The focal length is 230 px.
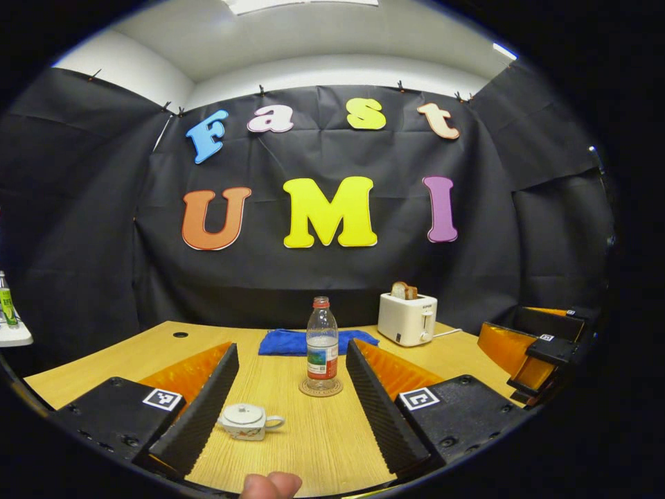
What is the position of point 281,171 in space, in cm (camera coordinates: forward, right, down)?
(76.5, -18.4, -33.7)

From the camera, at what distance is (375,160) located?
0.780m

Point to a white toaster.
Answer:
(406, 318)

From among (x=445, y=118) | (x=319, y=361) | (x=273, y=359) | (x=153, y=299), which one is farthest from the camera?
(x=445, y=118)

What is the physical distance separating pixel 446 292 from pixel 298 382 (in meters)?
0.646

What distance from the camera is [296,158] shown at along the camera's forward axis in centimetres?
77.1

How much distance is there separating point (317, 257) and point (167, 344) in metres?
0.564

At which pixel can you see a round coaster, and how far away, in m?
(321, 389), 0.336 m

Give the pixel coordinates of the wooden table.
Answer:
(298, 430)

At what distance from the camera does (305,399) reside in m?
0.305

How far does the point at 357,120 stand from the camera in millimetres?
795

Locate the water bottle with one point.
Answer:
(322, 343)

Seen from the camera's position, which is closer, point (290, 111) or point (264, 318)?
point (264, 318)

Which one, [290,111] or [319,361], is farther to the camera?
[290,111]

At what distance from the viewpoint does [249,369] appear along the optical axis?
15.45 inches

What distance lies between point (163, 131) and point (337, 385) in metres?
1.445

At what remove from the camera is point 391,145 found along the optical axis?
787 mm

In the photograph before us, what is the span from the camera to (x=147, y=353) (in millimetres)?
339

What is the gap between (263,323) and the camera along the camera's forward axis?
681 millimetres

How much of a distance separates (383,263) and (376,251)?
51mm

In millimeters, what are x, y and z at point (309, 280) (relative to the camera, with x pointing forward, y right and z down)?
(704, -72, 114)
